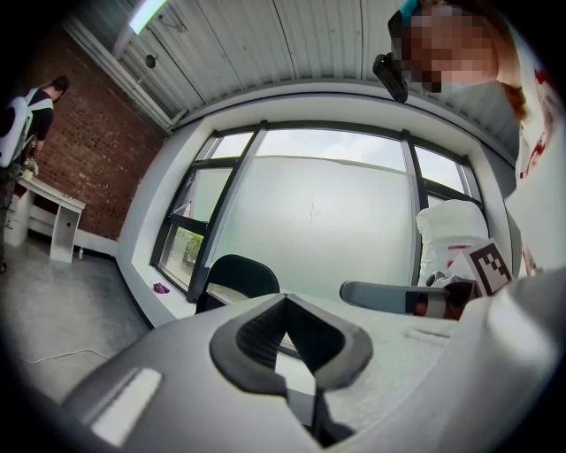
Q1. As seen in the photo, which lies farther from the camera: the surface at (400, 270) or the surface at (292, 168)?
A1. surface at (292, 168)

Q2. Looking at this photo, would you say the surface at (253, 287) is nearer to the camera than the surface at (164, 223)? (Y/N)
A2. Y

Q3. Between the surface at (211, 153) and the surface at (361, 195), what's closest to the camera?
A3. surface at (361, 195)

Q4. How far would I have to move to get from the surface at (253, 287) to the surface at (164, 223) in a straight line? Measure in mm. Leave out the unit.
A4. 1612

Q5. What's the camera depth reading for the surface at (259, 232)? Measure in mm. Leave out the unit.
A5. 1084

